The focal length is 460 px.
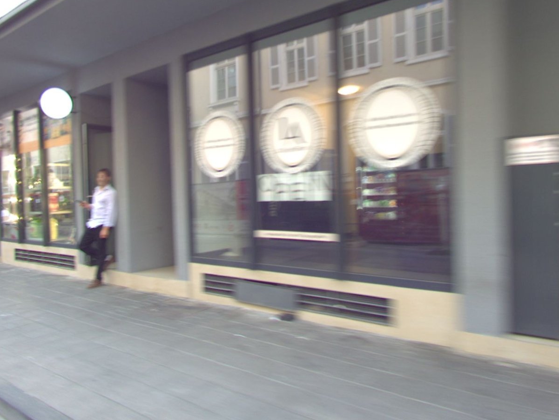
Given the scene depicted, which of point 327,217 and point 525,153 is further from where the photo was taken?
point 327,217

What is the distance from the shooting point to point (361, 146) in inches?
176

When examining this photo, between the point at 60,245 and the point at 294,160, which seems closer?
the point at 294,160

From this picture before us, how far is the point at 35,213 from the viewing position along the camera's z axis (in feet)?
34.8

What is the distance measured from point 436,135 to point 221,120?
264cm

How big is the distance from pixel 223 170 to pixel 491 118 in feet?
9.96

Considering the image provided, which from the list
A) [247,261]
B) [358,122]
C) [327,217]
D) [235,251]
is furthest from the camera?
[327,217]

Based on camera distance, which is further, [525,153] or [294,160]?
[294,160]

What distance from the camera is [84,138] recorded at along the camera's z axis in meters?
7.59

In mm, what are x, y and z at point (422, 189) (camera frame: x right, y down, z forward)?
(3055, -439, 10181)

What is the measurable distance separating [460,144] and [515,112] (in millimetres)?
473

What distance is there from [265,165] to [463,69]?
2.28m

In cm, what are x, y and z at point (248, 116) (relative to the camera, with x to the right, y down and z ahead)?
(-36, -103, 525)

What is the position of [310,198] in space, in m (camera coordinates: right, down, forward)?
(0.32, -0.12, 4.95)

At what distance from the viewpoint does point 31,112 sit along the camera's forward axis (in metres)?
8.80

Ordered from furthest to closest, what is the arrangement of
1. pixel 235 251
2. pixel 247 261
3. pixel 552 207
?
pixel 235 251 → pixel 247 261 → pixel 552 207

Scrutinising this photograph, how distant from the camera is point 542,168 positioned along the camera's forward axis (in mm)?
3644

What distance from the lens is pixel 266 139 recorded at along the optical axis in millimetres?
5179

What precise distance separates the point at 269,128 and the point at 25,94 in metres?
6.40

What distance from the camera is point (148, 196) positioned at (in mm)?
7122

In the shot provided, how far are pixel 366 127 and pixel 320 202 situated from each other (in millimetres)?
890

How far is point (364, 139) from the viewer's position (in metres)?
4.46

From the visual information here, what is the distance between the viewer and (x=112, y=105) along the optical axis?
26.7 ft
